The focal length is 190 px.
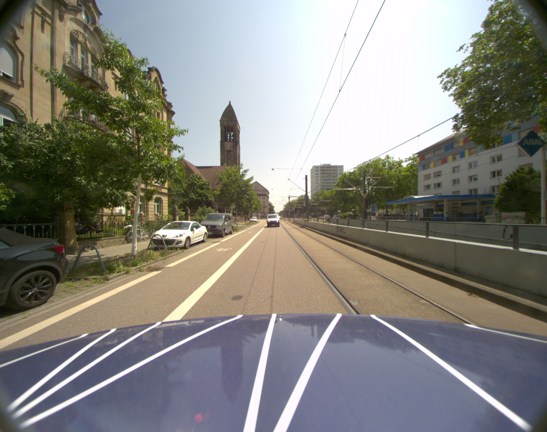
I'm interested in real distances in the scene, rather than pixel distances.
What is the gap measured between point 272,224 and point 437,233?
60.5 ft

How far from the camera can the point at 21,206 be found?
21.7ft

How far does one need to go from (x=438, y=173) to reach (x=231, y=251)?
5954 cm

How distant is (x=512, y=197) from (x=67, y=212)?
37.4 m

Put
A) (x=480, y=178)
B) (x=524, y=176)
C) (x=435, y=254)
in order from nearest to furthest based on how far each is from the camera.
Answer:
(x=435, y=254) → (x=524, y=176) → (x=480, y=178)

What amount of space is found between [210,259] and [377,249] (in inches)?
272

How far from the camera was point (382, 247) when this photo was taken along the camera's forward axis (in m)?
7.65

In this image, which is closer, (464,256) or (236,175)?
(464,256)

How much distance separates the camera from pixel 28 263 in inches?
133

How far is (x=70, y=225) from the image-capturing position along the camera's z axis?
8.02 metres

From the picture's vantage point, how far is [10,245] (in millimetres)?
3332

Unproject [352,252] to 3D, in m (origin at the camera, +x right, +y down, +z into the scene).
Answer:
(3.50, 1.54, 8.60)

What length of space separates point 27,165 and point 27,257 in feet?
20.4

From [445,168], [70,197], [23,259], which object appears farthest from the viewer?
[445,168]

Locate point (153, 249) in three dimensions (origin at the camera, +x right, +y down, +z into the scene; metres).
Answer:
(-5.67, 1.47, 9.01)

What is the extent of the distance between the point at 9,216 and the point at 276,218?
24036 millimetres

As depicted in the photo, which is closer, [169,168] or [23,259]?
[23,259]

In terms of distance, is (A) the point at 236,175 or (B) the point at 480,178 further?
(B) the point at 480,178

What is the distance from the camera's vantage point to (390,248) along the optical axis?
704 centimetres

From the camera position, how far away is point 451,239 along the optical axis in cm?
1325

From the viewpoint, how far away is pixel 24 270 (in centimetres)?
330

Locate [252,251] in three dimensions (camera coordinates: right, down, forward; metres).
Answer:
(-1.07, 1.66, 9.51)

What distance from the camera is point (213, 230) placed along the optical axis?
14.5 meters
